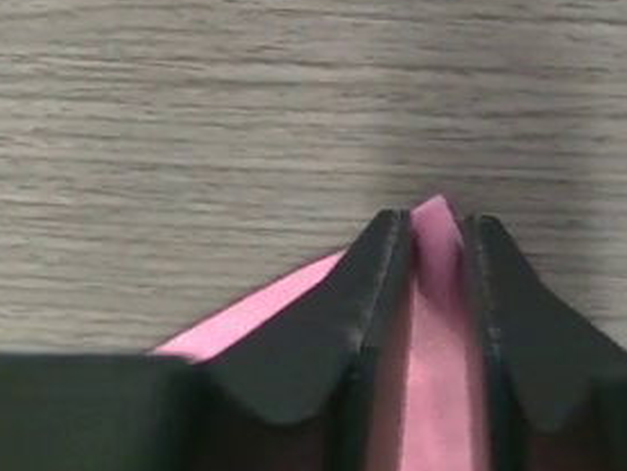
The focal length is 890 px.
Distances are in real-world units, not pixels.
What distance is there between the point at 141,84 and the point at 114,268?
0.034 m

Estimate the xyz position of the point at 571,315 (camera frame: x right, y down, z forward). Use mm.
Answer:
(29, 9, 97)

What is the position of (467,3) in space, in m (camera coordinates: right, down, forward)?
(0.027, -0.040, 0.148)

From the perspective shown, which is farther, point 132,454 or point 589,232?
point 589,232

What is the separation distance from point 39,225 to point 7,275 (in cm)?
1.1

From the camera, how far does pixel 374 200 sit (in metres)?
0.156

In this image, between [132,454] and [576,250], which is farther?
[576,250]

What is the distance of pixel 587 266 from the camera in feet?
0.483

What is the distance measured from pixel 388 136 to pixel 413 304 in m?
0.029

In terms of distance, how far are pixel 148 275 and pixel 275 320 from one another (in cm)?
7.4

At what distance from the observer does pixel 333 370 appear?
0.274 feet

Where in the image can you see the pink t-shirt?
(247, 315)

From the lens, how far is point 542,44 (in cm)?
14.5

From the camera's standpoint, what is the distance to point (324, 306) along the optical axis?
10.2cm

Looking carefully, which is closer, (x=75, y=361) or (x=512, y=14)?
(x=75, y=361)

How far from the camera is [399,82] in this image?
153 millimetres

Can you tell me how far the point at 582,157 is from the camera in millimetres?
146

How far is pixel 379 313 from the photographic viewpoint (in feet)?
0.329
